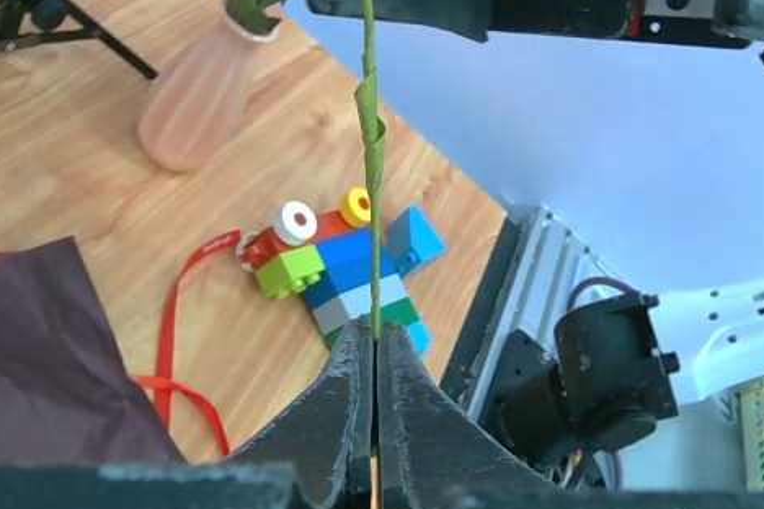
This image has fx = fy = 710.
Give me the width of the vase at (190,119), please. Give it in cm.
About 5.7 centimetres across.
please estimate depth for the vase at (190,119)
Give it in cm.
Its depth is about 45.5 centimetres.
